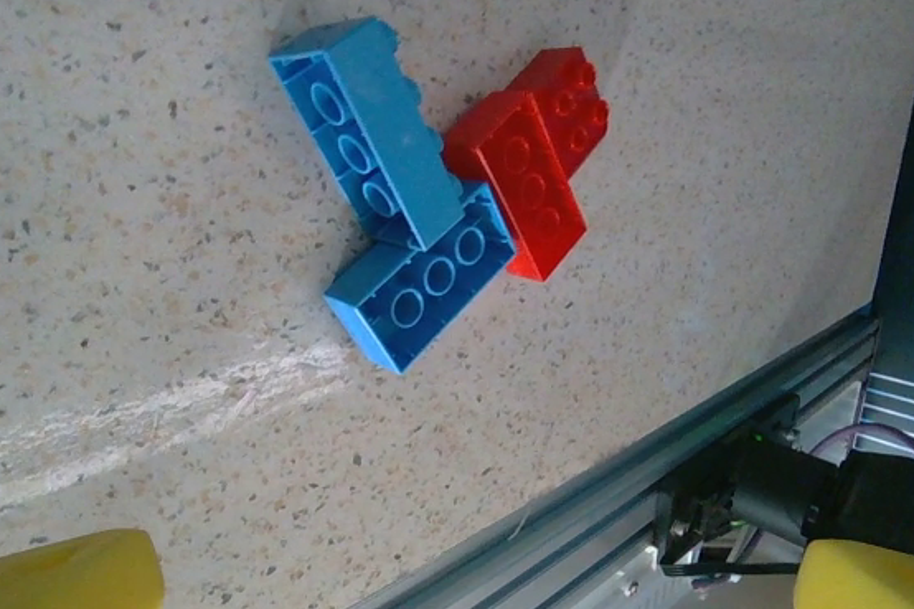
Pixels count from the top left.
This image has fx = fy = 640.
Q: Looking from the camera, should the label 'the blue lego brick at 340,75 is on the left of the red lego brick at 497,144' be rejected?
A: No.
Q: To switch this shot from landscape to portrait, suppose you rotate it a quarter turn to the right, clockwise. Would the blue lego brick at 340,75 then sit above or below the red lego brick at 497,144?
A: Above.
